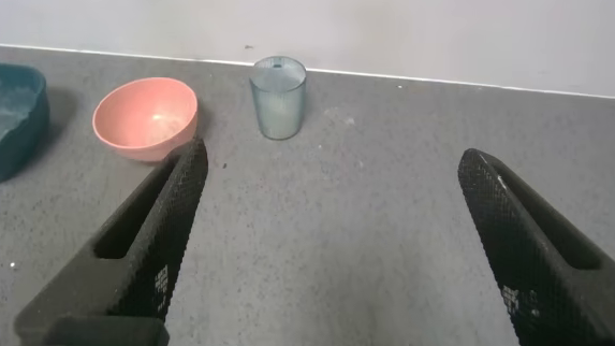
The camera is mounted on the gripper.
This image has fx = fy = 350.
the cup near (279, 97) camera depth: 49 cm
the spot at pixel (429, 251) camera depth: 46 cm
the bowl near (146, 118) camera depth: 56 cm
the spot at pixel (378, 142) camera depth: 58 cm
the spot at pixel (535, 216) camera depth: 9 cm
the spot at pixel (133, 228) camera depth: 8 cm
